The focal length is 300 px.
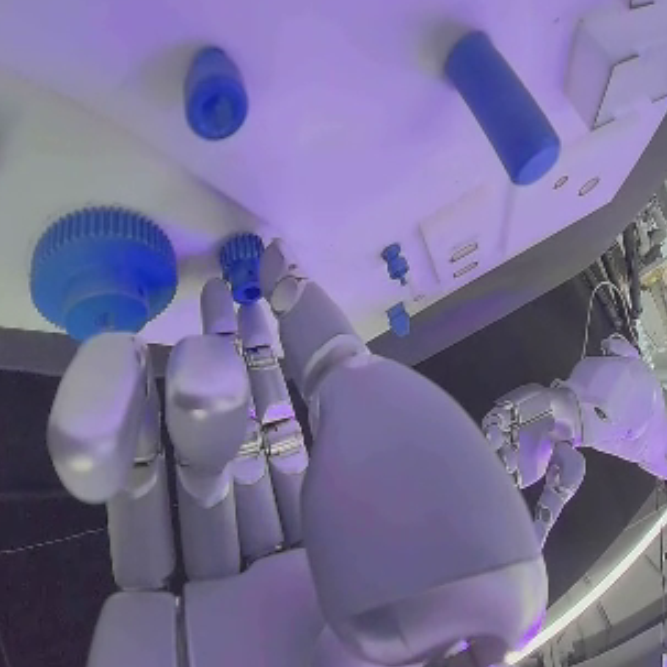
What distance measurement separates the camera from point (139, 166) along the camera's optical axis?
0.076 m

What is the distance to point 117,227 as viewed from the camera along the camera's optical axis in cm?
8.2

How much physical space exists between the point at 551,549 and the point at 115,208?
1.465 metres

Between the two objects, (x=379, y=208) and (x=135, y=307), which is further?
(x=379, y=208)

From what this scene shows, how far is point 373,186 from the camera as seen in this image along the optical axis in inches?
4.59

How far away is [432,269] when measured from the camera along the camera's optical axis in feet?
0.791

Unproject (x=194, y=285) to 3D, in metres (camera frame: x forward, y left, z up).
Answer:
(0.137, 0.068, 0.020)

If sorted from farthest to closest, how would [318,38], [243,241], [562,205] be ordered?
[562,205] > [243,241] > [318,38]

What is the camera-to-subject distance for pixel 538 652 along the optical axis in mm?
1451

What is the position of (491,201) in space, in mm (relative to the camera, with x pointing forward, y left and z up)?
(163, -97, 67)

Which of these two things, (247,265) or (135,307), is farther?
(247,265)

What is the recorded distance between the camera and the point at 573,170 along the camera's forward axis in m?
0.152

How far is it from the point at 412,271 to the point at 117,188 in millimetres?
203

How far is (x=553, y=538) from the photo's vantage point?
0.898m

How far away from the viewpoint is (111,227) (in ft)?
0.265

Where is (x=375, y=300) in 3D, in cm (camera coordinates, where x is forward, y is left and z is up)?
(25.5, -3.6, 2.3)

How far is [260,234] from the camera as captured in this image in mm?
129

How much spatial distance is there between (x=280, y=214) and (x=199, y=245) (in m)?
0.038

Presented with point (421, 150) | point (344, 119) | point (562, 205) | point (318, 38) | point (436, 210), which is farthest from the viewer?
point (562, 205)

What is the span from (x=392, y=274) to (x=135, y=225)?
0.467 ft

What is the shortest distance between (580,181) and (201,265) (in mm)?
256

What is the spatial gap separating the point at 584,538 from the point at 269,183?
1554 mm

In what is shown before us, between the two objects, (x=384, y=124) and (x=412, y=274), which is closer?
(x=384, y=124)
